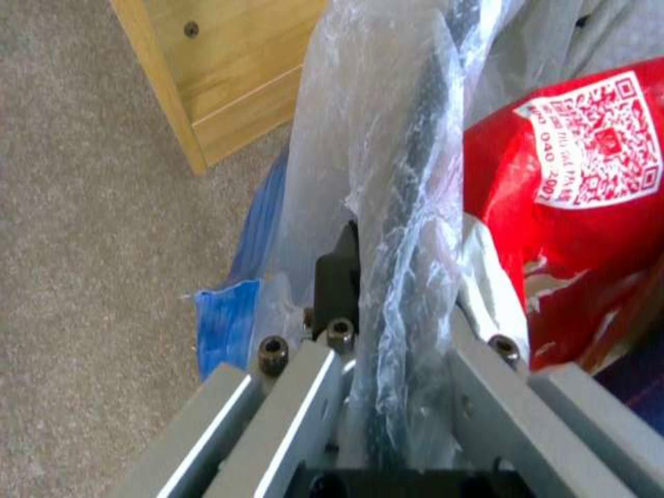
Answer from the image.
Which one is deeper in the image, the spot at (x=209, y=408) or the spot at (x=63, y=335)? Reply in plain English.
As for the spot at (x=63, y=335) and the spot at (x=209, y=408), the farther away is the spot at (x=63, y=335).
Given the spot at (x=113, y=228) and the spot at (x=227, y=435), return the one closer to the camera. Reply in plain English.
Measured from the camera, the closer of the spot at (x=113, y=228) and the spot at (x=227, y=435) is the spot at (x=227, y=435).
What's the distance to the spot at (x=106, y=259) from the camera position? Reply in plain English.
The spot at (x=106, y=259) has a depth from the camera of 364mm.
Which object, the spot at (x=129, y=387) or the spot at (x=294, y=436), has more distance to the camera? Reply in plain English.
Between the spot at (x=129, y=387) and the spot at (x=294, y=436), the object deeper in the scene is the spot at (x=129, y=387).
